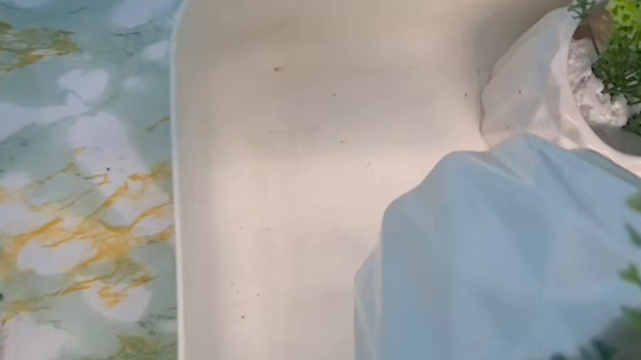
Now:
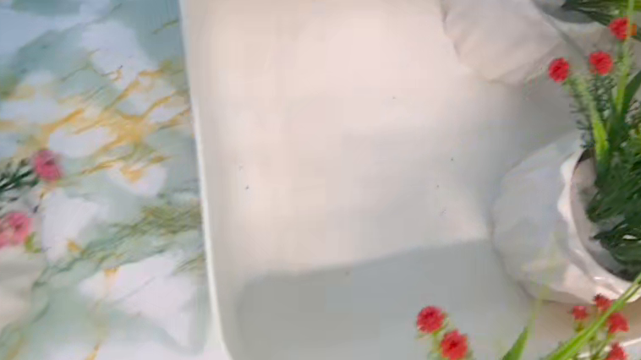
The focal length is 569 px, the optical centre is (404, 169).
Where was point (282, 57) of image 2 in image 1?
[295, 161]
